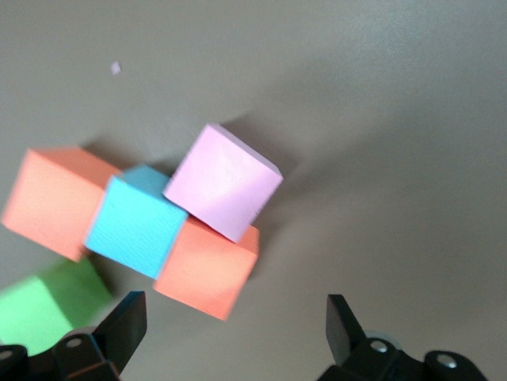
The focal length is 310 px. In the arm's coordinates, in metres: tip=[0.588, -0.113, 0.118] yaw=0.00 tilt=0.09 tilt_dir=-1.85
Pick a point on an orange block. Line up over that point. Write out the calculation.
Orange block: at (59, 188)
Where the gripper would land: (244, 261)
Error right in the picture ≈ -0.133 m
Error up in the picture ≈ 0.058 m
Picture right, in the arm's axes = (cos(yaw), sin(yaw)) = (cos(0.00), sin(0.00)) = (1.000, 0.000)
Picture up, in the arm's axes = (-sin(yaw), cos(yaw)) = (0.000, 1.000)
Move = error right * picture right + error up * picture up = -0.133 * (1.000, 0.000) + 0.058 * (0.000, 1.000) = (-0.133, 0.058) m
Goal = tip + move = (0.588, -0.113) + (-0.133, 0.058) = (0.455, -0.055) m
Length of the move = sqrt((-0.133)^2 + 0.058^2) = 0.145 m
Lined up before moving (within 0.02 m)? 0.145 >= 0.02, so no
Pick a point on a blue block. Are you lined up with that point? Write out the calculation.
Blue block: at (138, 224)
Where the gripper would land: (244, 261)
Error right in the picture ≈ -0.076 m
Error up in the picture ≈ 0.031 m
Picture right, in the arm's axes = (cos(yaw), sin(yaw)) = (cos(0.00), sin(0.00)) = (1.000, 0.000)
Picture up, in the arm's axes = (-sin(yaw), cos(yaw)) = (0.000, 1.000)
Move = error right * picture right + error up * picture up = -0.076 * (1.000, 0.000) + 0.031 * (0.000, 1.000) = (-0.076, 0.031) m
Goal = tip + move = (0.588, -0.113) + (-0.076, 0.031) = (0.512, -0.082) m
Length of the move = sqrt((-0.076)^2 + 0.031^2) = 0.082 m
Lined up (within 0.02 m)? 0.082 >= 0.02, so no
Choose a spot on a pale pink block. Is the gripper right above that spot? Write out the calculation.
Pale pink block: at (224, 182)
Where the gripper would land: (244, 261)
Error right in the picture ≈ -0.012 m
Error up in the picture ≈ 0.061 m
Picture right, in the arm's axes = (cos(yaw), sin(yaw)) = (cos(0.00), sin(0.00)) = (1.000, 0.000)
Picture up, in the arm's axes = (-sin(yaw), cos(yaw)) = (0.000, 1.000)
Move = error right * picture right + error up * picture up = -0.012 * (1.000, 0.000) + 0.061 * (0.000, 1.000) = (-0.012, 0.061) m
Goal = tip + move = (0.588, -0.113) + (-0.012, 0.061) = (0.576, -0.052) m
Length of the move = sqrt((-0.012)^2 + 0.061^2) = 0.062 m
Lined up (within 0.02 m)? 0.062 >= 0.02, so no
